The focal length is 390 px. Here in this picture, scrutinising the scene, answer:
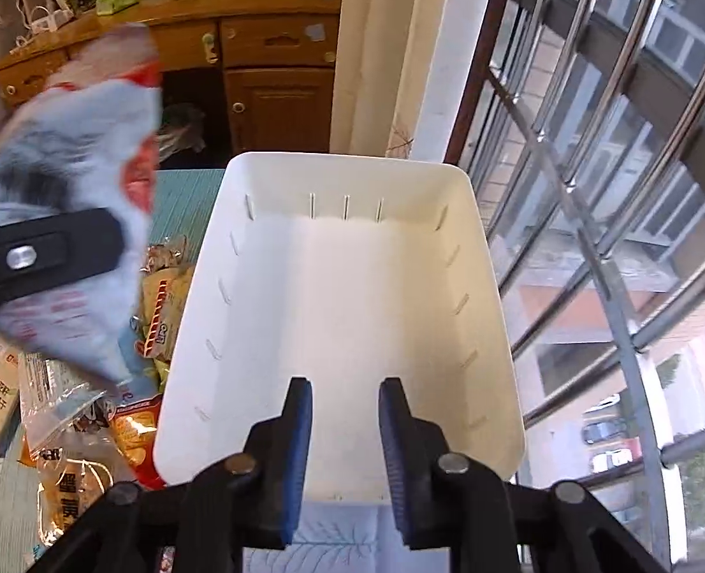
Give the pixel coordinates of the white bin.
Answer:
(477, 206)

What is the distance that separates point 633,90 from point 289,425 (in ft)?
1.487

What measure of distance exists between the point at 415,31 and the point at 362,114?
0.164 meters

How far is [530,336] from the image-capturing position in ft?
1.719

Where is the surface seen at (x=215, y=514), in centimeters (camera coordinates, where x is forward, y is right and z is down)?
(6.1, -2.5, 4.3)

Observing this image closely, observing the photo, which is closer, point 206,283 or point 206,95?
point 206,283

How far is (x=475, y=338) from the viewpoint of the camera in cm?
33.1

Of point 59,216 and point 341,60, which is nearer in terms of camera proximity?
point 59,216

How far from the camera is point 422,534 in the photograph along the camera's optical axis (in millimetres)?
65

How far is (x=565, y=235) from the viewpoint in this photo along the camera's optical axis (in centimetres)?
45.6

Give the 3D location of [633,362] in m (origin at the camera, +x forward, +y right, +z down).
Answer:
(0.304, 0.276, 0.074)

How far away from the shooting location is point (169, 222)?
0.425 m

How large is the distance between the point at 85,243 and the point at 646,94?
46.0cm

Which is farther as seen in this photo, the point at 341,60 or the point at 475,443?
the point at 341,60

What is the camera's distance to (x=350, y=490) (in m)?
0.283

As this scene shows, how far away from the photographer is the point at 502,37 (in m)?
0.580

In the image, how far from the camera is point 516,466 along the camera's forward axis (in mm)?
229

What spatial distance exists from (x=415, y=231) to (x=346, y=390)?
0.204m
